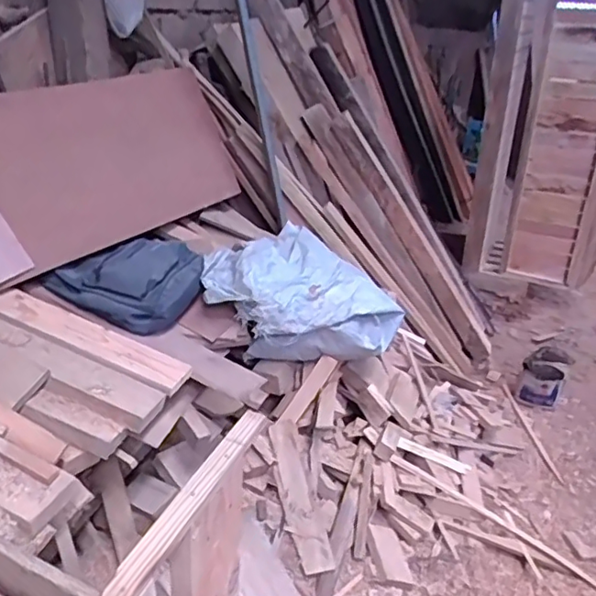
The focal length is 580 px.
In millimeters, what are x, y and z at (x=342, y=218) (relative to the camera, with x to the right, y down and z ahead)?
(166, -296, 2169)

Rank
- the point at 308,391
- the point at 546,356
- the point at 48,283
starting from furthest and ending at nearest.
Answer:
the point at 546,356, the point at 308,391, the point at 48,283

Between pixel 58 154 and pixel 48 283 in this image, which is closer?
pixel 48 283

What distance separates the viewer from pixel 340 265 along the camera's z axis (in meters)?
1.661

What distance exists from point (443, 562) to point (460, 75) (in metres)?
2.041

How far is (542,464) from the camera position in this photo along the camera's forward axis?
2.182 meters

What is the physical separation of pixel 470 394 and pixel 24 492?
174.3 cm

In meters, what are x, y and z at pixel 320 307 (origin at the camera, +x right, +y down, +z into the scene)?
(0.061, 0.026, 1.572)

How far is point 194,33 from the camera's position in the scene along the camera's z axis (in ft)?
6.263

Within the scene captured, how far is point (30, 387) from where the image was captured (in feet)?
3.637

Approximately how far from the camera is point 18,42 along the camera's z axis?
4.568 ft

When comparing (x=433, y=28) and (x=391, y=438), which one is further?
(x=433, y=28)

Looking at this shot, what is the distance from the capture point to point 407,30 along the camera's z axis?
236.1 centimetres

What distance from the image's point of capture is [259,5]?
1.843m

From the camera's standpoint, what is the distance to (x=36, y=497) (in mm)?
948

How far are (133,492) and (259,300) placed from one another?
55.1cm

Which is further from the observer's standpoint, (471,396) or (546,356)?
(546,356)

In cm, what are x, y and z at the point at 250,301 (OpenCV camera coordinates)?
(-11.8, 0.8, 144.7)

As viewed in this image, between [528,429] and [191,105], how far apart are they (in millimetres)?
1769

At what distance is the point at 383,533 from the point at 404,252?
3.921 feet

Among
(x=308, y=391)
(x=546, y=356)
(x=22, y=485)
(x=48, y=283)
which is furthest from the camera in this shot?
(x=546, y=356)

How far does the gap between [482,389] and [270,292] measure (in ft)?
4.532

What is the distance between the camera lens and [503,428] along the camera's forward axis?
2233mm
